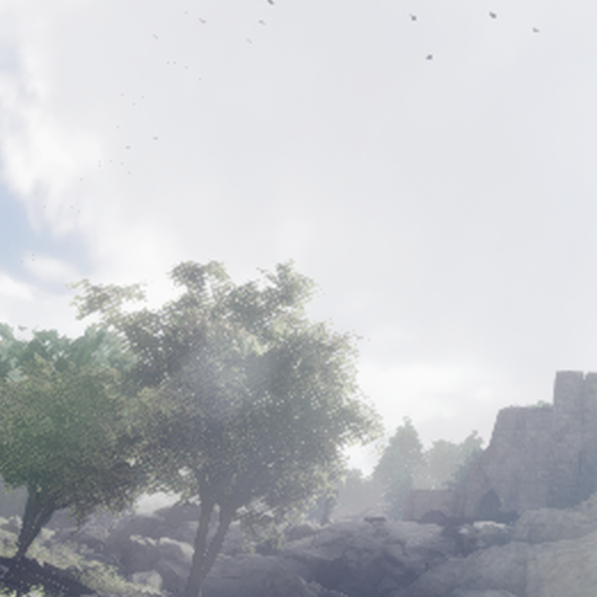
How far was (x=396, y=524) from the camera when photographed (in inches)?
1354

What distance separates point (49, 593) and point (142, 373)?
987 centimetres

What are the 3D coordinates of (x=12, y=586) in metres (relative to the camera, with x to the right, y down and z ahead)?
(-8.52, 8.88, 22.14)

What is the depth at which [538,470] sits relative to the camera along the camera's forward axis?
154 ft

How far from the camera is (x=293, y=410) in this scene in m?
25.8

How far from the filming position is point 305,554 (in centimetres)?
3311

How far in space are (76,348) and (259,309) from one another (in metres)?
21.3

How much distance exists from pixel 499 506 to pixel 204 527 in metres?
32.5

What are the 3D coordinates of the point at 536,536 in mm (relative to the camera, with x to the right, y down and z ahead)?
(9520, 9663, 27683)

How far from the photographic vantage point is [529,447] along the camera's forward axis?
158 ft

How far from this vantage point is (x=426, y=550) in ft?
103

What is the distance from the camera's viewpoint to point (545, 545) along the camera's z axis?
26.4 meters

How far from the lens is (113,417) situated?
24.1 metres

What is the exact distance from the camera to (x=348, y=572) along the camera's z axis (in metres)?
32.6

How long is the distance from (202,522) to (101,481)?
5.05 m

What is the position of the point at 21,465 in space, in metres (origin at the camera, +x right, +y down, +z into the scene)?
(-10.84, 6.90, 29.53)

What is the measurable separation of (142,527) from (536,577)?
33.3 meters
